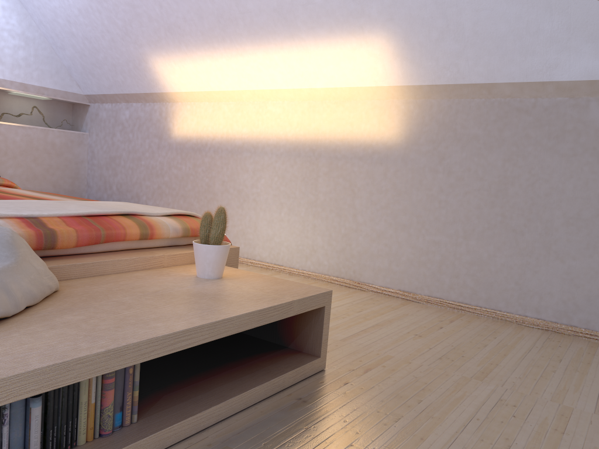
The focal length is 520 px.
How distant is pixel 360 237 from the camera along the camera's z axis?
11.2ft

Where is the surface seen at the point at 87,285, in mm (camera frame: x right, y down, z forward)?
(-693, 198, 1694)

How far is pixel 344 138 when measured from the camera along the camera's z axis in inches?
136

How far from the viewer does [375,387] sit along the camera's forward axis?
1827mm

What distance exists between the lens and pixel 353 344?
2280 mm

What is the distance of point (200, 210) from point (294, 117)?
115 centimetres

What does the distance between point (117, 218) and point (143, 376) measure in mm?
728

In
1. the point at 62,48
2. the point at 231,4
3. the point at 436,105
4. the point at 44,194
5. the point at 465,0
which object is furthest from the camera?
the point at 62,48

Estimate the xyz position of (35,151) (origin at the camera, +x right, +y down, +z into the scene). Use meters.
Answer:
(-2.37, -0.66, 4.65)

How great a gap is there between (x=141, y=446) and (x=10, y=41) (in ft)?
14.0

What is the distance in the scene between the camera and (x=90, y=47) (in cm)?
437

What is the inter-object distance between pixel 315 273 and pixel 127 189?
2142mm

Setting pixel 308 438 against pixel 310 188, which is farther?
pixel 310 188

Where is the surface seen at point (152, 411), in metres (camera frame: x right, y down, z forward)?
(-0.39, 0.50, 1.39)

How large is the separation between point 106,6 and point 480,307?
11.2ft

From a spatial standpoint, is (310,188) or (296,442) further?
(310,188)

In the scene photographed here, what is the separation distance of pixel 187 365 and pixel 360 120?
7.10ft

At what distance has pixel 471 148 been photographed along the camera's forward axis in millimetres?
2997

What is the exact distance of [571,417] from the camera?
1.72 meters

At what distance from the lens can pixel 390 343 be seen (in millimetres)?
2338

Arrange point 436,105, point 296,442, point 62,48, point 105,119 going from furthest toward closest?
point 105,119
point 62,48
point 436,105
point 296,442

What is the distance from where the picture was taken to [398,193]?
326 centimetres

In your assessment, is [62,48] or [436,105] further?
[62,48]
